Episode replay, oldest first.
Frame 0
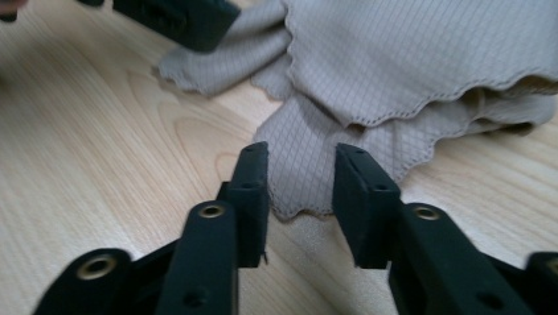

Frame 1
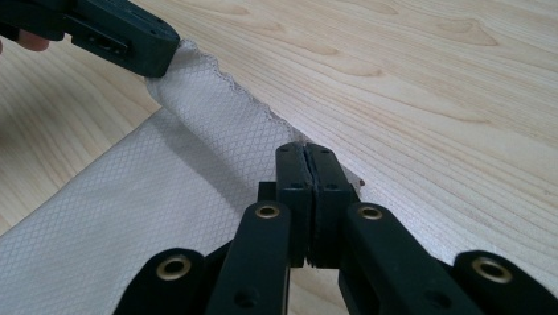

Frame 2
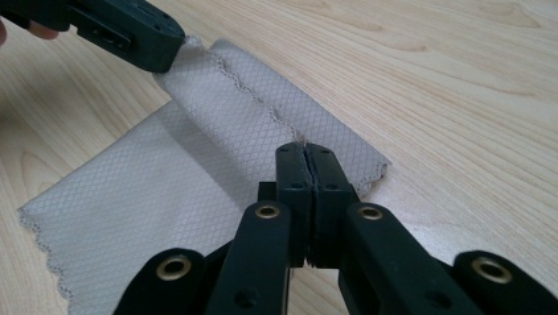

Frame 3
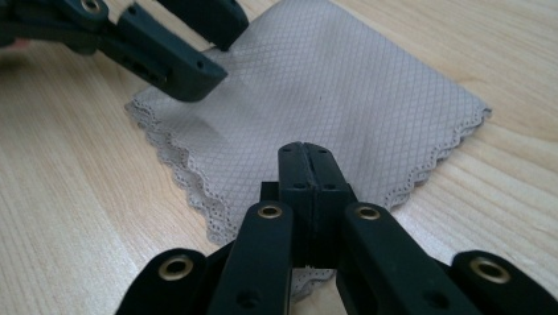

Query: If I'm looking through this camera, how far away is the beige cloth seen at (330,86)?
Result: About 145 mm
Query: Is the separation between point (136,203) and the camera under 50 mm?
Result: No
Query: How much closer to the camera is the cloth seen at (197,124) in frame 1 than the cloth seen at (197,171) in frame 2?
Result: 20 mm
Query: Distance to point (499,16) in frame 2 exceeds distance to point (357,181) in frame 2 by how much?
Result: About 72 mm
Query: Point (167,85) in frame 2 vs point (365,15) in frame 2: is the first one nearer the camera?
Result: Yes
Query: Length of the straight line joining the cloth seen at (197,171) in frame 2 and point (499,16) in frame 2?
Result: About 226 mm
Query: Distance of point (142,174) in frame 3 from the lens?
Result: About 129 mm
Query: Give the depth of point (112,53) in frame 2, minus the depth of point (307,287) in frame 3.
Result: 32 mm
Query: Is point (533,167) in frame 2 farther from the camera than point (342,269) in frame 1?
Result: Yes
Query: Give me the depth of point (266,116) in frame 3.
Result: About 139 mm
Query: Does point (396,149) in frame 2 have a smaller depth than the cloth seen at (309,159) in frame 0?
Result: No
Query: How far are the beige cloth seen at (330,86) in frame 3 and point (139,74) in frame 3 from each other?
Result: About 87 mm
